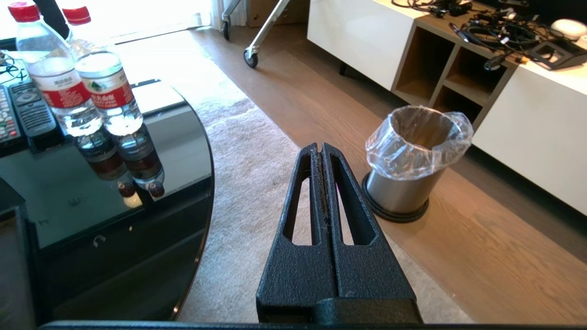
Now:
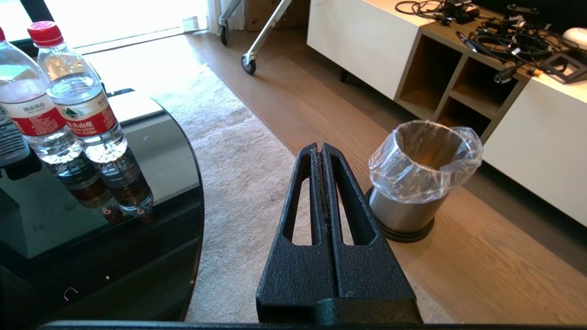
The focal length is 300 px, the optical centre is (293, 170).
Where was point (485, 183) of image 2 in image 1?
[479, 169]
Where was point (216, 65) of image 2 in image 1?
[219, 59]
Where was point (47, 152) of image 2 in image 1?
[72, 124]
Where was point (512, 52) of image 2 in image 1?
[501, 41]
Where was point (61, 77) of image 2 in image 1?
[88, 54]
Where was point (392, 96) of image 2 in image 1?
[389, 87]
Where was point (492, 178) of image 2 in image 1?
[485, 164]
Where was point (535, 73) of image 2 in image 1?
[523, 60]
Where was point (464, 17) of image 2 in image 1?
[457, 9]
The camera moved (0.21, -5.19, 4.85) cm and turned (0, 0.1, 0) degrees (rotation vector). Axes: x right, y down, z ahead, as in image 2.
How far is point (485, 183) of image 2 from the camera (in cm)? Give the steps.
Match in image 1: (479, 169)
Lens distortion: small
Corrected for the turn = (479, 169) rotated by (0, -0.1, 0) degrees = (478, 169)
Parallax in y = 169 - 183 = -14 px
Pixels from centre = 169 - 170 = -1 px
Depth = (focal length * move down - pixels from centre * move ahead) / parallax = (300 * (-5.19) - (-1) * 4.85) / (-14) = (-1557 - (-4.85)) / (-14) = -1552.15 / (-14) = 110.9 cm
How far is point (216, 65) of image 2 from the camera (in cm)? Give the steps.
Match in image 1: (219, 59)
Lens distortion: small
Corrected for the turn = (219, 59) rotated by (0, -0.1, 0) degrees = (218, 59)
Parallax in y = 59 - 65 = -6 px, too small to triangulate
Depth ~ 158.2 cm
